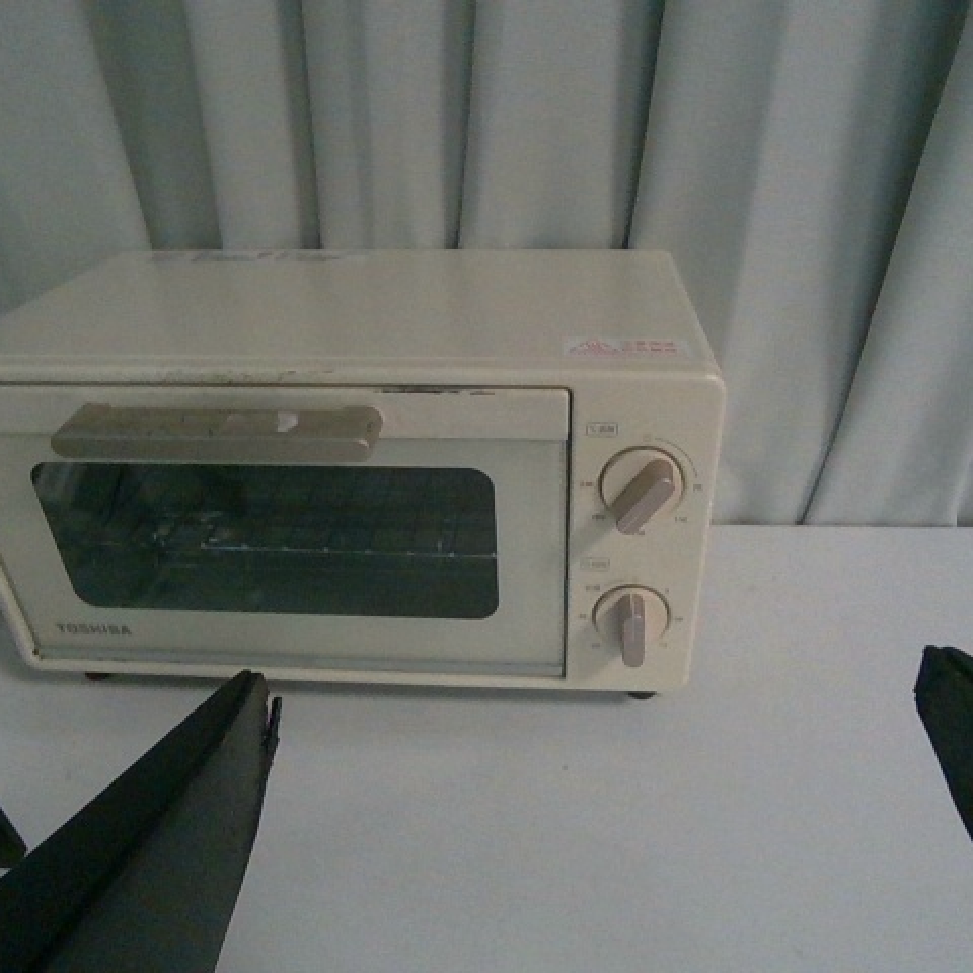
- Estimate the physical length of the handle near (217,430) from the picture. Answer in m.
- 0.135 m
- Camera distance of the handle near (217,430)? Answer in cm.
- 32.9 cm
